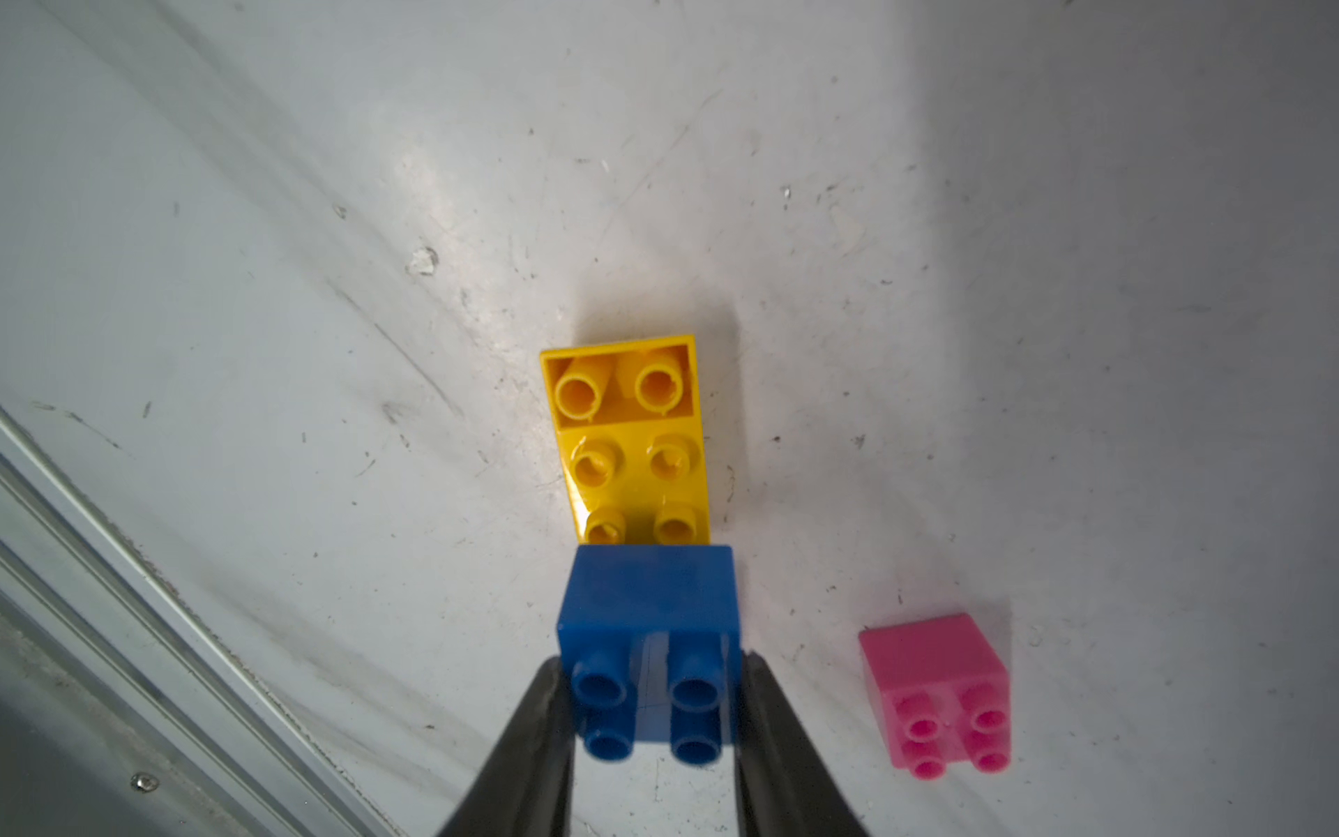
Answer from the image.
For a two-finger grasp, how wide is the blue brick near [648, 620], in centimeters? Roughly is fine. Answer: Something like 3 cm.
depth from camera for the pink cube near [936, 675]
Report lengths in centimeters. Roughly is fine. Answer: Roughly 13 cm.
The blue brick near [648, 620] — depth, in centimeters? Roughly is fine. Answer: I'd say 8 cm.
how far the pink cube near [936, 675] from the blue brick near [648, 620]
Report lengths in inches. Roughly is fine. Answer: About 4 in.
